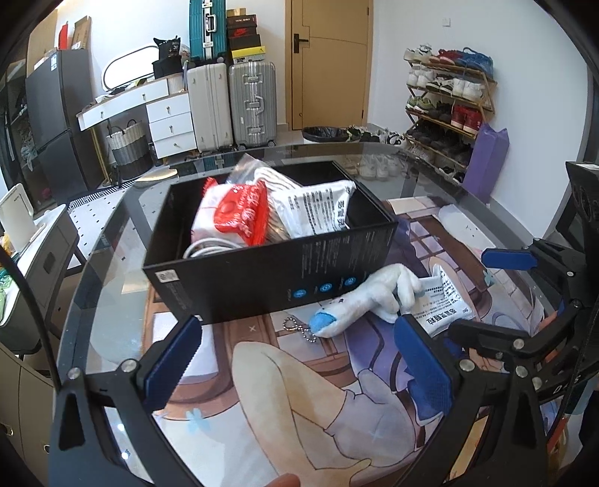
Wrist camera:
the depth at the spot at <475, 224>? Tell me briefly.
Close to 285 millimetres.
the depth at the spot at <467, 293>? Tell me briefly.
Close to 192 millimetres.
the depth at the spot at <275, 414>? Tell me briefly.
Close to 123 millimetres.
the depth at the spot at <415, 226>? Tell me briefly.
Close to 274 millimetres.
the depth at the spot at <269, 199>? Tell me briefly.
Close to 178 millimetres.
the depth at the spot at <136, 97>? Tell me briefly.
Close to 1087 millimetres.
Give me the depth of the spot at <368, 106>. Tell me briefly.
Somewhere near 2207 millimetres.
